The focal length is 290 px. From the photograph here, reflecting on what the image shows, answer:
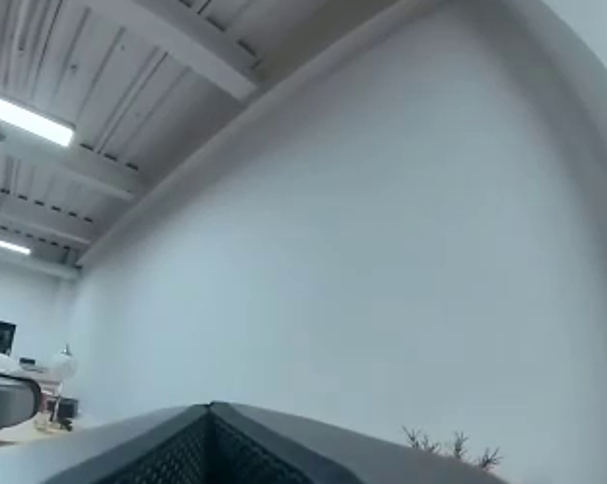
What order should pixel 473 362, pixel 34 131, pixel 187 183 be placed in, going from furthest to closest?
pixel 187 183 → pixel 34 131 → pixel 473 362

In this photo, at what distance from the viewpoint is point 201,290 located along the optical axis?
1.63 metres

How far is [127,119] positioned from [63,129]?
2.500 ft

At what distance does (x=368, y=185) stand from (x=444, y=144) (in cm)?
32.1

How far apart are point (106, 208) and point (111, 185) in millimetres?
991

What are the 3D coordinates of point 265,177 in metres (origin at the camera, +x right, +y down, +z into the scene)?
(-0.199, -0.355, 1.601)

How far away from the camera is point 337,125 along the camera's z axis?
140.5 centimetres

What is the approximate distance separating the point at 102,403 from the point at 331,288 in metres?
2.29

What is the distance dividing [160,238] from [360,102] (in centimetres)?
171.1

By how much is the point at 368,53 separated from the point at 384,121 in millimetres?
479

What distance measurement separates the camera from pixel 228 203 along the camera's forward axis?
1739mm

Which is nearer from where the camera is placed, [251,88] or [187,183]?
[251,88]

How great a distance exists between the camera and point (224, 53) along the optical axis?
1.59m

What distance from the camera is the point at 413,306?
95.9cm

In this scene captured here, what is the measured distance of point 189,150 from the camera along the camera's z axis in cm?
208.3

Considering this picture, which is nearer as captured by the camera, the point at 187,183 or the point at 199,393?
the point at 199,393

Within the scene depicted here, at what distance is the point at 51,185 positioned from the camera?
8.404 ft

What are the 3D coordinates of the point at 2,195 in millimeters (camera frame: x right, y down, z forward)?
(-3660, -689, 2422)

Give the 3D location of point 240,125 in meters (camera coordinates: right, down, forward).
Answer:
(-0.390, -0.782, 1.865)

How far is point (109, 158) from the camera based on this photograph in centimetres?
239.2

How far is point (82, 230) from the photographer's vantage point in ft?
10.56

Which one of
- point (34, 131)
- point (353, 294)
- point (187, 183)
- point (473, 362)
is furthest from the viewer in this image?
point (187, 183)
